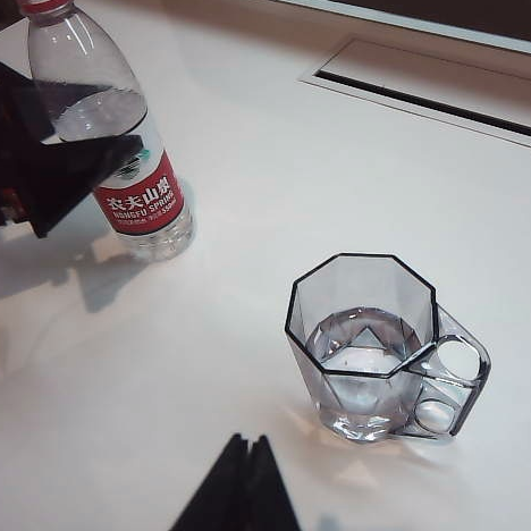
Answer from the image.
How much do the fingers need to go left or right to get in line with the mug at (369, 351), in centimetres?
Measured left/right from the fingertips, the mug at (369, 351) sits 5.1 centimetres to the right.
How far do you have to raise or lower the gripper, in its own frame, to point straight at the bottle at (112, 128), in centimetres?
The up/down move of the end effector in its own frame that lines it up with the bottle at (112, 128) is 2.6 centimetres down.
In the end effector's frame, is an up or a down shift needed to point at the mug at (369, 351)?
To aim directly at the mug at (369, 351), the end effector must shift, in its own frame, down.
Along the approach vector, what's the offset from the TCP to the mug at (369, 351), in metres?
Depth-wise, along the approach, the mug at (369, 351) lies in front of the fingers by 0.202 metres.
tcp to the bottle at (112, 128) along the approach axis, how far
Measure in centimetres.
In the pointing direction, the distance still to close between the jaws and the bottle at (112, 128) is 27.5 centimetres.
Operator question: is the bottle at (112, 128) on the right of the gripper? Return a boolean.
False
